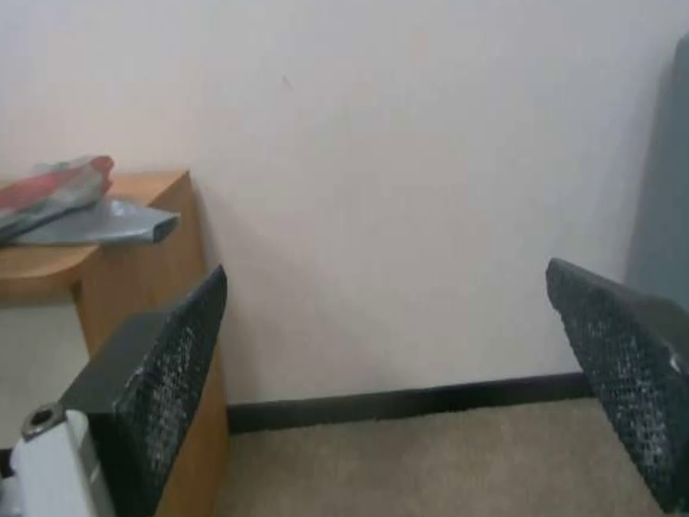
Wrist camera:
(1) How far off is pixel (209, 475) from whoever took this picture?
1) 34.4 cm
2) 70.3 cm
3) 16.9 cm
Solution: 2
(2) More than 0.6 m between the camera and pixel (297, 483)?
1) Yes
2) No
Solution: 1
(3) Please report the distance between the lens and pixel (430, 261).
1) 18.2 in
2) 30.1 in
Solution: 2
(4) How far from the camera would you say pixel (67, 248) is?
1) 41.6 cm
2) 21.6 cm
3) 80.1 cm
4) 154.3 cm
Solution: 1
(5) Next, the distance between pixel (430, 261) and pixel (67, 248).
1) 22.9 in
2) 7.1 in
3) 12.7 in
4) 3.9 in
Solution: 1
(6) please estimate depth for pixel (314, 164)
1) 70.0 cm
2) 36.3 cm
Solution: 1
